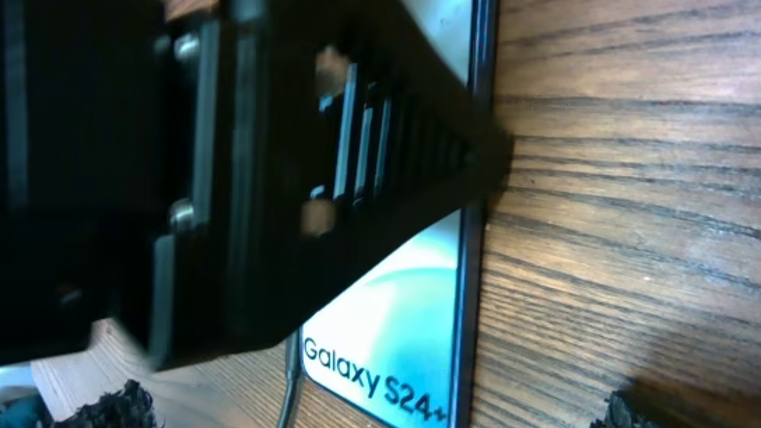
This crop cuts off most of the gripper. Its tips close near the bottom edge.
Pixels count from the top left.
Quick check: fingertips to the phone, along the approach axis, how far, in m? Close to 0.053 meters.
